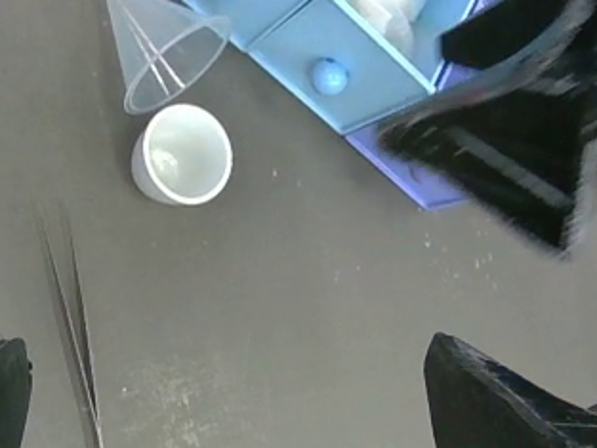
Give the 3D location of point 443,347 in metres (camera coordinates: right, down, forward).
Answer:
(0.026, 0.023, 0.140)

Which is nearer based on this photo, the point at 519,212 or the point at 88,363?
the point at 519,212

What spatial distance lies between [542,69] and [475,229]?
11.52 inches

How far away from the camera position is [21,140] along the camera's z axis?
0.334 m

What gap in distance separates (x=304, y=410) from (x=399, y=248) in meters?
0.115

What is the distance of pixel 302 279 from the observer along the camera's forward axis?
407mm

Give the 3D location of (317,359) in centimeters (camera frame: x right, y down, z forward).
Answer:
(1.0, 7.3, 40.4)

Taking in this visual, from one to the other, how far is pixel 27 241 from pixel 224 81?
13.8 cm

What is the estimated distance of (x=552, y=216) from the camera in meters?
0.238

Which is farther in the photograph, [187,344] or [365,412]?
[365,412]

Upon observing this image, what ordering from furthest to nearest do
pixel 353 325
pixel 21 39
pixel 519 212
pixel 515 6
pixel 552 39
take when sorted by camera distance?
pixel 353 325 → pixel 21 39 → pixel 515 6 → pixel 519 212 → pixel 552 39

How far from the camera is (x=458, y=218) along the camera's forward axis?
479mm

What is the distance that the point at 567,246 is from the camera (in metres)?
0.234

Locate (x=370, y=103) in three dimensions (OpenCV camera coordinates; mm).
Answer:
(37, -63, 404)

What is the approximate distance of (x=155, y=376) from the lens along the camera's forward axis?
1.154 ft

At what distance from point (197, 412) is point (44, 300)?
0.094 metres

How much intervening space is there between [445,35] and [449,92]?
0.214ft

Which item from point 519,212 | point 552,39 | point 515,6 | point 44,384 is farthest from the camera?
point 44,384

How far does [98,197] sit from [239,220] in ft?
0.253

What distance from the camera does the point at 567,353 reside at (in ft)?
1.687

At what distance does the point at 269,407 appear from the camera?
384 mm

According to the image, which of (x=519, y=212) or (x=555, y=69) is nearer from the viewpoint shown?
(x=555, y=69)

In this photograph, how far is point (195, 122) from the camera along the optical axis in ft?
1.142
